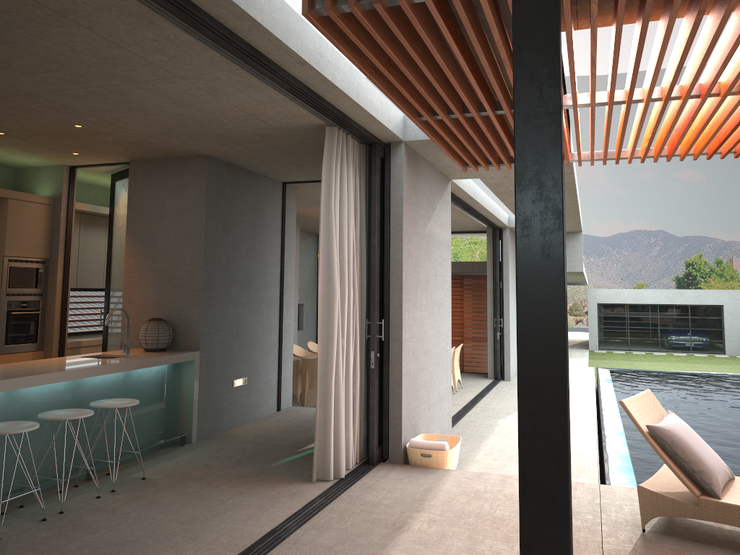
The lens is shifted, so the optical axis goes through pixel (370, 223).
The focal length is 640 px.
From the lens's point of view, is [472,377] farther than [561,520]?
Yes

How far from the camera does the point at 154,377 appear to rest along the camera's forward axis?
20.1ft

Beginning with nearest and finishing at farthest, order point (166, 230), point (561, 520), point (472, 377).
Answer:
point (561, 520) → point (166, 230) → point (472, 377)

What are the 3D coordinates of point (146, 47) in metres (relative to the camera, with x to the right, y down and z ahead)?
(-1.33, -1.05, 3.79)

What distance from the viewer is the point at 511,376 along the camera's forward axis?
44.6 ft

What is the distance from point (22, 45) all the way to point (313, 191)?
18.4ft

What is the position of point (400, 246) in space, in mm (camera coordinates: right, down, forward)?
(287, 207, 5967)

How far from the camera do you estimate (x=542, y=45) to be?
5.61ft

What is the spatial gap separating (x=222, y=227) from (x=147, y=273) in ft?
3.04

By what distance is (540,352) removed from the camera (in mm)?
1630

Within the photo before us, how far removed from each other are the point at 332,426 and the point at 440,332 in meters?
2.45

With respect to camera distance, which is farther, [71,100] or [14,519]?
[71,100]

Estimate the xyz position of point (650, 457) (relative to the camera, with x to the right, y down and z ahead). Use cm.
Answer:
(320, 266, 728)

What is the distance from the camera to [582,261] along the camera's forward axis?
1461 cm

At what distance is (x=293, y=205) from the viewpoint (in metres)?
8.72

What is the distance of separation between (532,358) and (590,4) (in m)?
1.94

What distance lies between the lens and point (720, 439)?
8.23 m

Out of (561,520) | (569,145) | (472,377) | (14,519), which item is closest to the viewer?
(561,520)

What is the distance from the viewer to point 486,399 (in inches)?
436

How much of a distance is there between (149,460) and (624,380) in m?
11.1

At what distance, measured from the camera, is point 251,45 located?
3.73 m

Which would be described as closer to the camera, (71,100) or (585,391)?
(71,100)

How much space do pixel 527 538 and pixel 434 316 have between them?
18.1ft
